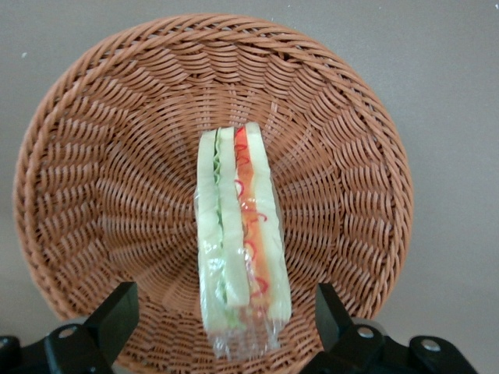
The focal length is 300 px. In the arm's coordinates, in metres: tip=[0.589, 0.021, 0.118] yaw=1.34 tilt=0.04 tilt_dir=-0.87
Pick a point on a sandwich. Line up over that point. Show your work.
Sandwich: at (242, 234)
Spot straight below the gripper: (230, 279)
Error right in the picture ≈ 0.006 m
Error up in the picture ≈ 0.022 m
Picture right, in the arm's axes = (cos(yaw), sin(yaw)) = (cos(1.34), sin(1.34)) = (0.229, 0.973)
Picture up, in the arm's axes = (-sin(yaw), cos(yaw)) = (-0.973, 0.229)
Move = error right × picture right + error up × picture up = 0.006 × (0.229, 0.973) + 0.022 × (-0.973, 0.229) = (-0.020, 0.011) m
Goal = tip + move = (0.589, 0.021) + (-0.020, 0.011) = (0.569, 0.032) m
Length of the move = √((-0.020)² + 0.011²) = 0.023 m
Lined up before moving (within 0.02 m)? 0.023 ≥ 0.02, so no
